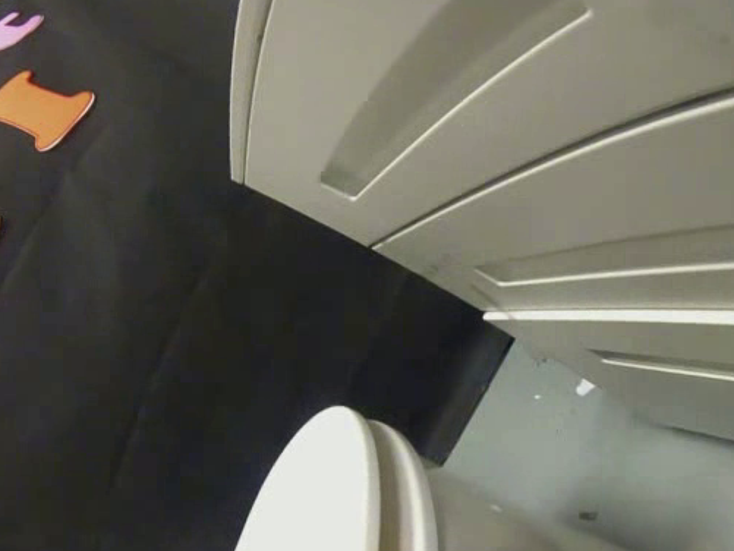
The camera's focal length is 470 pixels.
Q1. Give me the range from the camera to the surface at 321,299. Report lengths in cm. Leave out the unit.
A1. 87.5

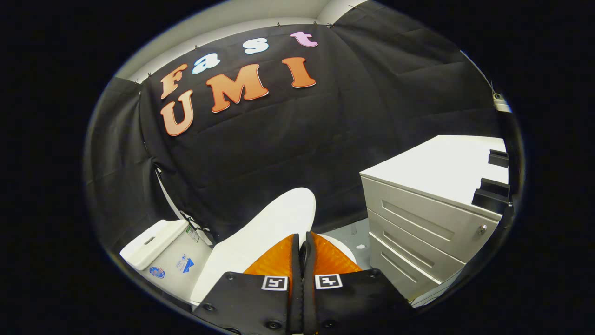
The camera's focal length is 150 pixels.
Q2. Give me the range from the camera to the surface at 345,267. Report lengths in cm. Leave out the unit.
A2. 7.6

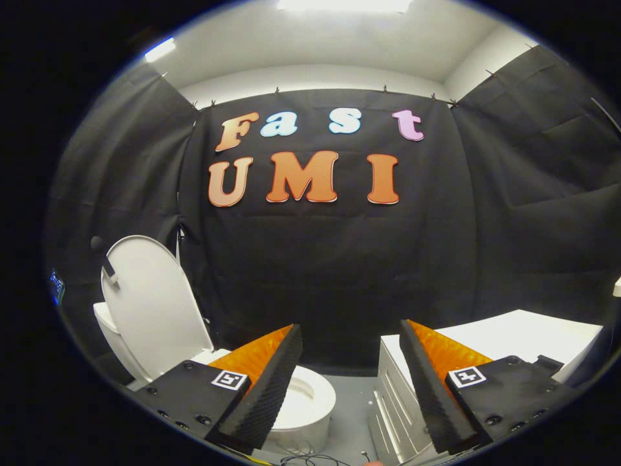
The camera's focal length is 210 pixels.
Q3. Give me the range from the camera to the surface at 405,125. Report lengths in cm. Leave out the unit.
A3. 101.9

